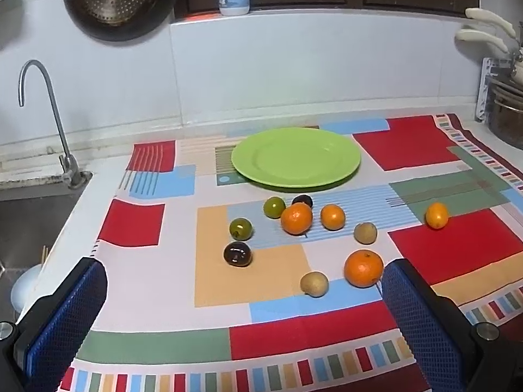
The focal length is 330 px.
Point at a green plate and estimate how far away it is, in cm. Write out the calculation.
Position in the image: (289, 158)
Edge pixels: (231, 158), (360, 158)
Span in the image = 360 - 231 = 129 px
Actual span ≈ 21.6 cm
Distance from the camera = focal length × actual span / span in the image = 330 × 21.6 / 129 = 55.3 cm
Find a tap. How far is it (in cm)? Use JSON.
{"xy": [71, 178], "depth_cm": 55.9}
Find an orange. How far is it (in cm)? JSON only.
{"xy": [364, 266], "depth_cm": 30.8}
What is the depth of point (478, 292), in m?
0.277
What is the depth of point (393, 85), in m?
0.661
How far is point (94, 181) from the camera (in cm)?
57.3
